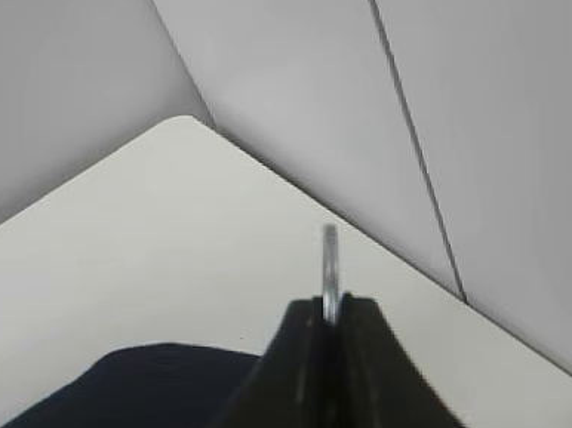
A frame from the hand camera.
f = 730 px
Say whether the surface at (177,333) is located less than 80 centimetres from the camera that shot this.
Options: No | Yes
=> Yes
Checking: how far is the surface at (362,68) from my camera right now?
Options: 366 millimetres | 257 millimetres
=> 366 millimetres
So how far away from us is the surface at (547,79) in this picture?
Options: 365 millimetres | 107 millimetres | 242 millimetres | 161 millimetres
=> 242 millimetres
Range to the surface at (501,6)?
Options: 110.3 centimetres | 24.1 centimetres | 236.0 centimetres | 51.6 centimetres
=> 24.1 centimetres
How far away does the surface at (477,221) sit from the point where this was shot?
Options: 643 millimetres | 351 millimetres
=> 351 millimetres
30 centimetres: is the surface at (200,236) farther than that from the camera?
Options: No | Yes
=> Yes
